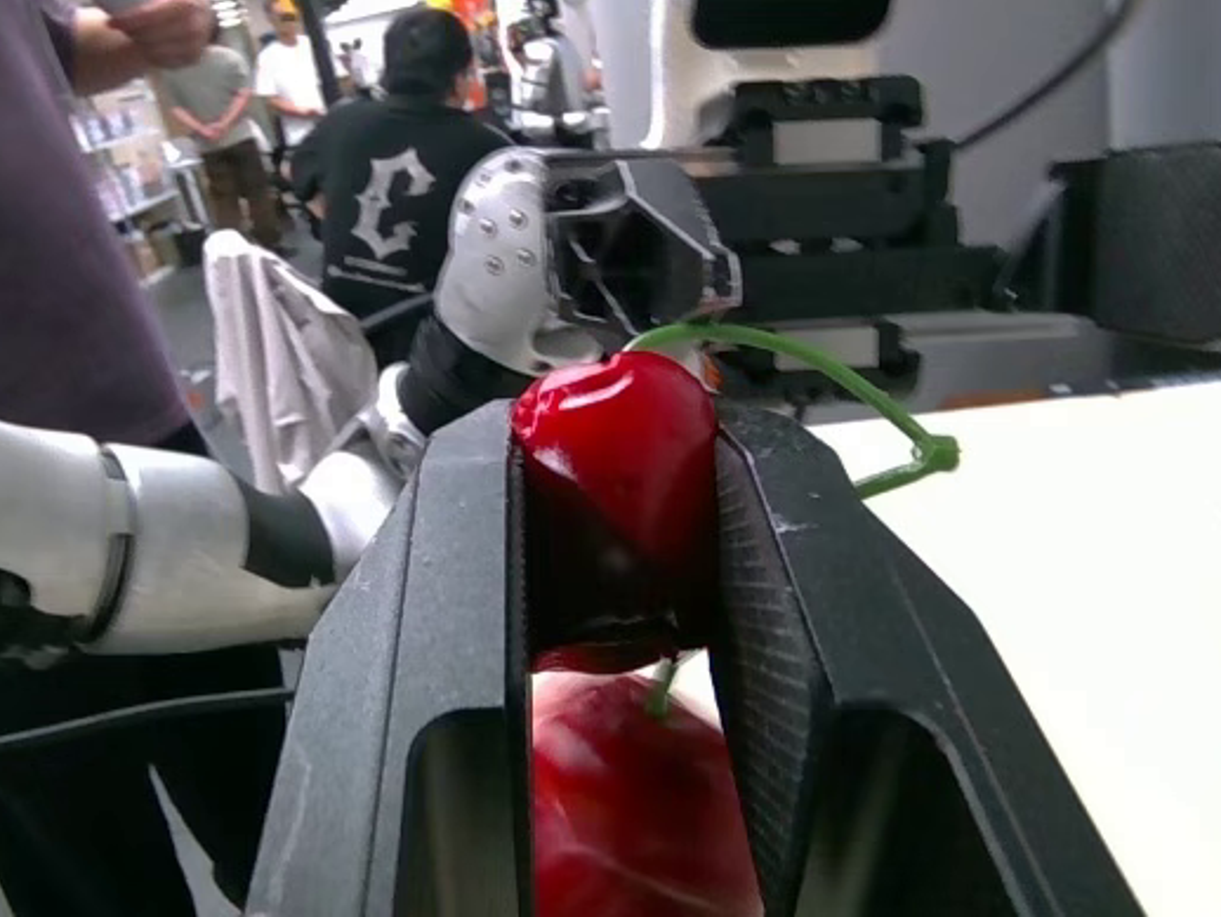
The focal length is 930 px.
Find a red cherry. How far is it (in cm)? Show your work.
Position in the image: (618, 432)
Opposite edges: (608, 361), (634, 666)
Apparent size = √((634 − 608)² + (666 − 361)²) = 306 px
Physical size ≈ 2.8 cm
Distance = focal length × physical size / apparent size = 930 × 2.8 / 306 = 8.5 cm
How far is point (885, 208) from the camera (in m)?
0.170
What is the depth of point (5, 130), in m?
0.792
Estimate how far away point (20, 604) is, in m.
0.269
